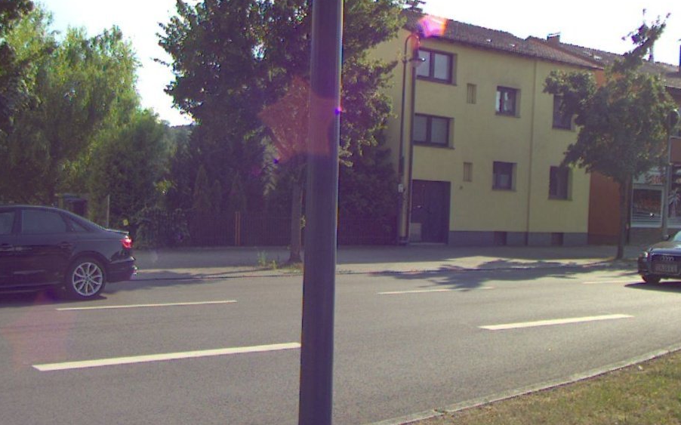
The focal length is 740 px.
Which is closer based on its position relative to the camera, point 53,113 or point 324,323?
point 324,323

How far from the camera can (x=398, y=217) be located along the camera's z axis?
2634cm

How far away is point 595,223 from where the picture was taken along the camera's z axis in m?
36.5

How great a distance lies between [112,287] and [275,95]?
23.9 ft

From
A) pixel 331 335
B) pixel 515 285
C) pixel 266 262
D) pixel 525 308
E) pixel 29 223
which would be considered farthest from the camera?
pixel 266 262

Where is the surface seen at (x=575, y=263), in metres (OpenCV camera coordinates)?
(6.25, 1.34, 21.80)

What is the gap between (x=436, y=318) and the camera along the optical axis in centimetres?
1024

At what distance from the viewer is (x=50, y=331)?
7880 mm

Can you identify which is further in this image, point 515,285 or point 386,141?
point 386,141

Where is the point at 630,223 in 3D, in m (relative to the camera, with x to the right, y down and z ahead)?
(12.66, 0.43, 36.12)

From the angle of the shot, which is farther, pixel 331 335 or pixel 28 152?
pixel 28 152

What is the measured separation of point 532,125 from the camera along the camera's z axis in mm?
30921

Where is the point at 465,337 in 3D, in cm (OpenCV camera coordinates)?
(138, 136, 887)

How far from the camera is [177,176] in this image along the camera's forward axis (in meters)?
25.5

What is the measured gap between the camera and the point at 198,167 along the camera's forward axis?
2179cm

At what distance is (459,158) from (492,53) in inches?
159

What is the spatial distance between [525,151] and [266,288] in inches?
791

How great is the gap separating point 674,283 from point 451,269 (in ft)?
14.6

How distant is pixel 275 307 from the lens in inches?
418

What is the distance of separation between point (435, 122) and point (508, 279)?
12.7 metres

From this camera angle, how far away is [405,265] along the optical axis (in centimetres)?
1934

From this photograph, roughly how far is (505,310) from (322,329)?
3.51 metres

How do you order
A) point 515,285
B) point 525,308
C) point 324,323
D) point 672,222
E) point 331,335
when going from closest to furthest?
point 331,335 < point 324,323 < point 525,308 < point 515,285 < point 672,222
